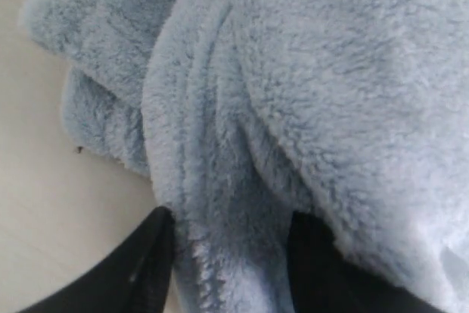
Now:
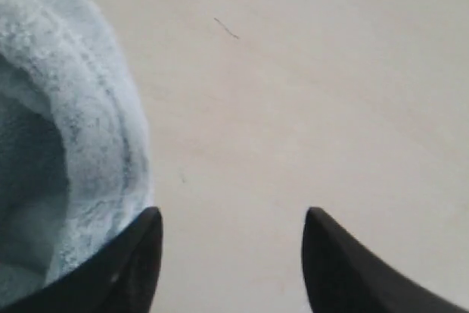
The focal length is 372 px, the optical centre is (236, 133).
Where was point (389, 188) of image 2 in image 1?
out of view
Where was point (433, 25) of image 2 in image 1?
out of view
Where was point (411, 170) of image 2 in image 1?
out of view
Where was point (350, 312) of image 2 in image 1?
on the gripper
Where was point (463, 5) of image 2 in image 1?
out of view
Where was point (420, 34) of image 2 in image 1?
out of view
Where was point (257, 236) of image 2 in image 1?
out of view
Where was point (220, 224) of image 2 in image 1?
out of view
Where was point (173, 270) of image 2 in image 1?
out of view
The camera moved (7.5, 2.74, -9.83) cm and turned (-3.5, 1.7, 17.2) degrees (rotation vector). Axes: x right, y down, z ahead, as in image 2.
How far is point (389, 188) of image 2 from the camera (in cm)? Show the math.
Match in image 1: out of view, so can't triangulate
Depth by eye ≈ 28.5 cm
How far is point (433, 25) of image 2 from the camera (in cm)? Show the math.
Match in image 1: out of view, so can't triangulate
Depth by eye ≈ 31.8 cm
